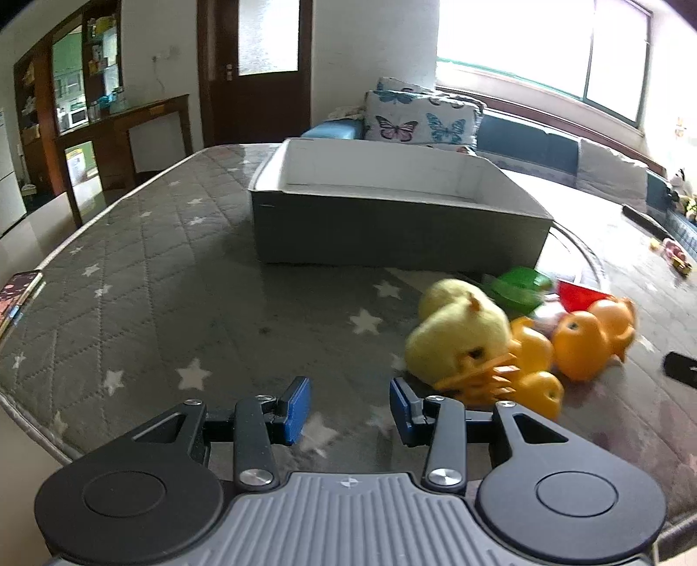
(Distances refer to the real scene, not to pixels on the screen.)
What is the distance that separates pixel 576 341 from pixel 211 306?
10.39 inches

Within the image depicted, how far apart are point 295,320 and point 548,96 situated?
2.81 metres

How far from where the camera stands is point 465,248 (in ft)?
0.86

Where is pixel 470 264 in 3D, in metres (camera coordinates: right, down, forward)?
(0.108, -0.036, 0.277)

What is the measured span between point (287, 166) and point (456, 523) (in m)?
0.41

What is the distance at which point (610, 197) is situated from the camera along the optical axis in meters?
1.44

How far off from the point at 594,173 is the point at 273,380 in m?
2.19

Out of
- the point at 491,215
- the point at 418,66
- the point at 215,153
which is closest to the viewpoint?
the point at 491,215

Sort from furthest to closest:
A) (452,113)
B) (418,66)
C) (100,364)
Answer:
(418,66) > (452,113) > (100,364)

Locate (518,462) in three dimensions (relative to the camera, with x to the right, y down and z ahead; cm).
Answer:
(3.8, 3.6, 6.0)

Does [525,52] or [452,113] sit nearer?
[452,113]

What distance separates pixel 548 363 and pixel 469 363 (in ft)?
0.20

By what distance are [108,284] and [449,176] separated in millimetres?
429

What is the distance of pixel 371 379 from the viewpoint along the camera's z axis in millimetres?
192

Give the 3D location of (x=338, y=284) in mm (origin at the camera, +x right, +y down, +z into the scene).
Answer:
(-10, -16, 259)

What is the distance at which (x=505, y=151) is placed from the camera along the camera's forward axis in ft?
5.30

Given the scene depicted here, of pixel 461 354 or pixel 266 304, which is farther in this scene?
pixel 266 304

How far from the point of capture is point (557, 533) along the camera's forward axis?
0.125ft

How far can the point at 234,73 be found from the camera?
73.16 inches

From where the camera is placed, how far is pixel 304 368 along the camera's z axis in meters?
0.20

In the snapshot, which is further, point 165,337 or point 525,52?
point 525,52

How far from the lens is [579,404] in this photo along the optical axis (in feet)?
0.57

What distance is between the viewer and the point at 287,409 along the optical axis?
104 millimetres
